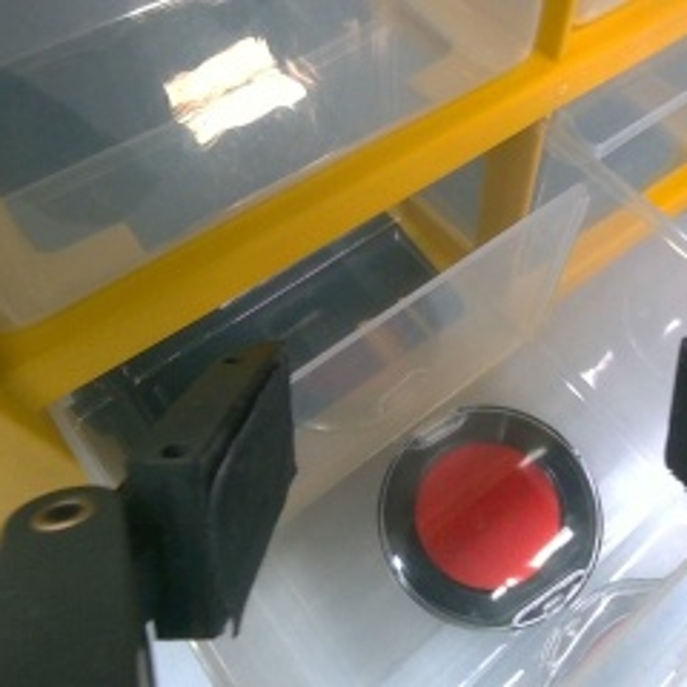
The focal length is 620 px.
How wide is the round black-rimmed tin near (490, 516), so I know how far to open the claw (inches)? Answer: 2.4
